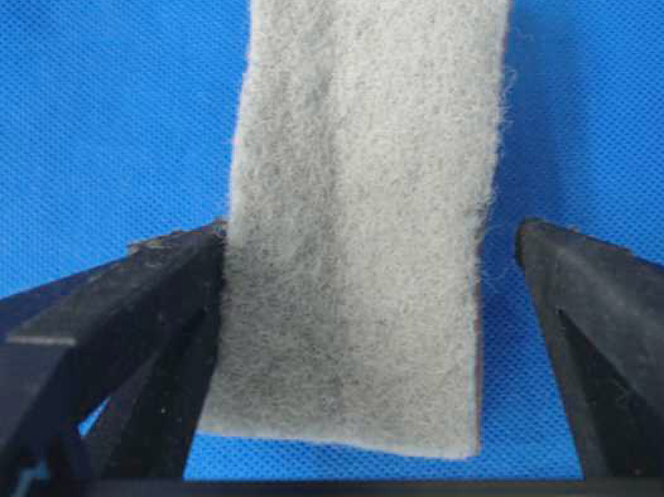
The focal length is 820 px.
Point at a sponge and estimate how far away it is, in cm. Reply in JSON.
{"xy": [367, 182], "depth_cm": 15.2}
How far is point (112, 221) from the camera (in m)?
0.189
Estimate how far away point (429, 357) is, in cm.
15.2
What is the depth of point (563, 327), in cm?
13.4
